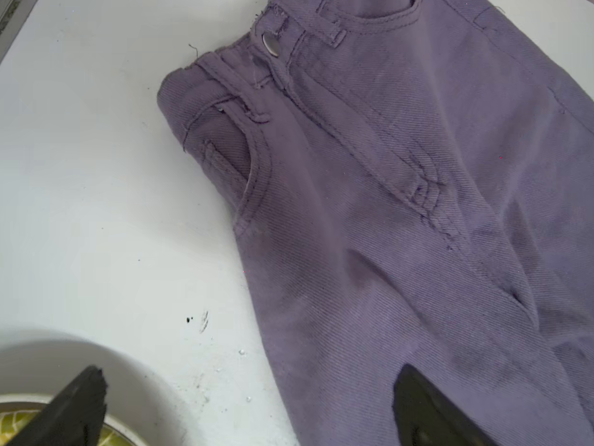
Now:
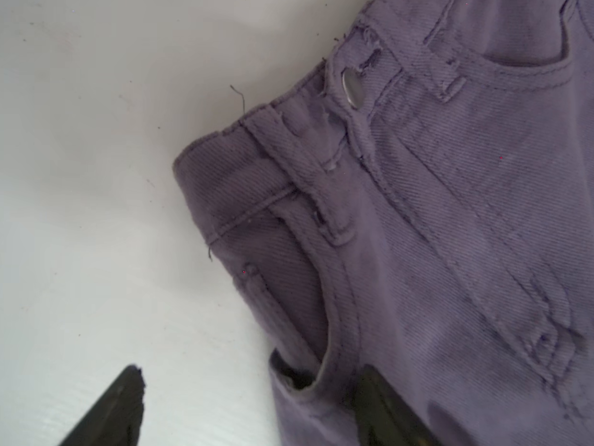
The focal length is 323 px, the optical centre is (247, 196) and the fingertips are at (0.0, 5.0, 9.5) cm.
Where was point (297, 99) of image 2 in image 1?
[232, 50]
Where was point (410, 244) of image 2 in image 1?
[323, 141]
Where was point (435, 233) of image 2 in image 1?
[337, 129]
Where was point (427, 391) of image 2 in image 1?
[346, 237]
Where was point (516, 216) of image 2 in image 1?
[390, 112]
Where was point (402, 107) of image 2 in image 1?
[309, 55]
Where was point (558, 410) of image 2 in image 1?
[441, 242]
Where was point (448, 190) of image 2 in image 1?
[345, 102]
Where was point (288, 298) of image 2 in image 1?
[229, 152]
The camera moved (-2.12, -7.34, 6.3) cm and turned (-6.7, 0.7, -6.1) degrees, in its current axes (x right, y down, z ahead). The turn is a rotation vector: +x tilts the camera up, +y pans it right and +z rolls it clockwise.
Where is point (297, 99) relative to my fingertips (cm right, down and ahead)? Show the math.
Same point in image 1: (232, 50)
Lens distortion: small, but non-square pixels can throw off triangulation
Depth ≈ 12.9 cm
Right of the camera ≈ 2.0 cm
Down from the camera ≈ -3.6 cm
Offset = (right, down, depth) - fingertips = (2.0, -3.6, 12.9) - (0.0, 5.0, 9.5) = (2.0, -8.6, 3.4) cm
Would the fingertips close on that exact spot? no
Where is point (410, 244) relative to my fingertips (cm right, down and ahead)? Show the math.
Same point in image 1: (323, 141)
Lens distortion: small
Without the rotation = (323, 141) rotated by (6.7, -0.7, 6.1) degrees = (328, 110)
Parallax in y = 110 - 244 = -134 px
Pixels from centre = 110 - 196 = -86 px
Depth = (focal length · move down - pixels from centre · move ahead) / parallax = (323 · (-7.34) - (-86) · 6.3) / (-134) = (-2370.82 - (-541.8)) / (-134) = -1829.02 / (-134) = 13.6 cm
Right of the camera = (x - centre x) · depth / focal length = (410 - 247) · 13.6 / 323 = 6.9 cm
Down from the camera = (y - centre y) · depth / focal length = (244 - 196) · 13.6 / 323 = 2.0 cm
Offset = (right, down, depth) - fingertips = (6.9, 2.0, 13.6) - (0.0, 5.0, 9.5) = (6.9, -3.0, 4.1) cm
Would the fingertips close on that exact spot? no
